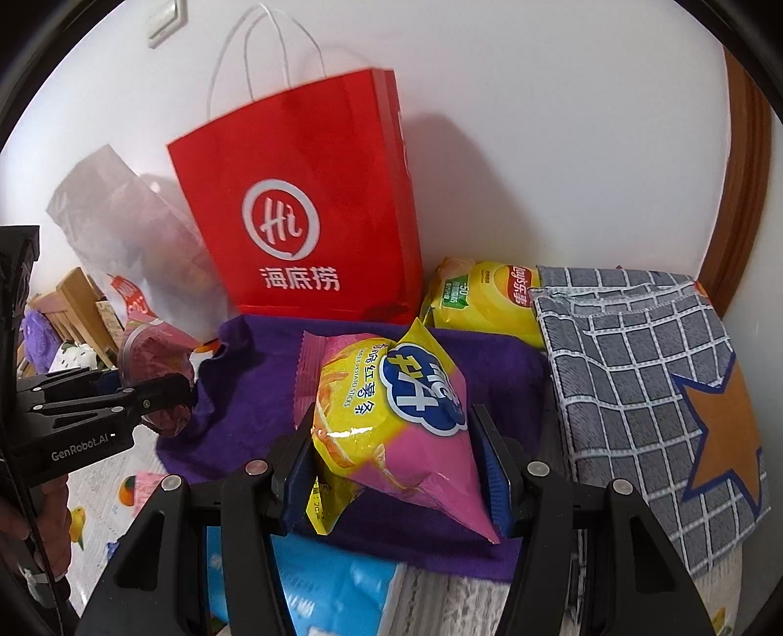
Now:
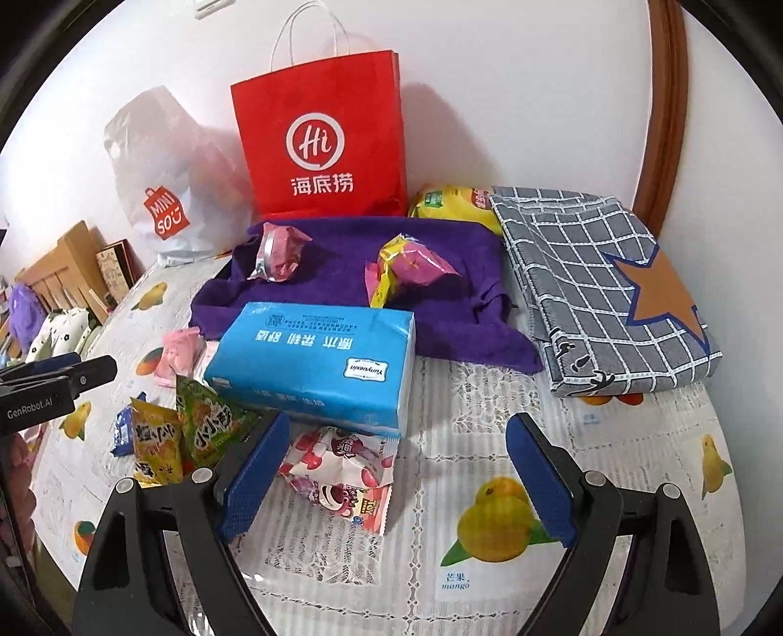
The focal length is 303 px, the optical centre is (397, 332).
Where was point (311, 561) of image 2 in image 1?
out of view
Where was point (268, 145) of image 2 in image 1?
[224, 224]
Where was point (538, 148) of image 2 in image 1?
[597, 206]
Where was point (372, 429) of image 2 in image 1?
out of view
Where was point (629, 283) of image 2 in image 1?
[696, 425]
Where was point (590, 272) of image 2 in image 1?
[655, 416]
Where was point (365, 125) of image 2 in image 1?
[346, 198]
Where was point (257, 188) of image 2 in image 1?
[224, 275]
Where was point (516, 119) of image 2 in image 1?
[570, 165]
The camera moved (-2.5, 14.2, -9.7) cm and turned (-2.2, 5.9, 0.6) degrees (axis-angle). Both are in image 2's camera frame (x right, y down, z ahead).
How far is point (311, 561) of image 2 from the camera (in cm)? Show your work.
In image 1: out of view, so can't triangulate
Depth ≈ 15.0 cm
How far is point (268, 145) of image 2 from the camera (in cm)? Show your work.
In image 1: (224, 224)
Lens distortion: too large to triangulate
Depth ≈ 33.5 cm
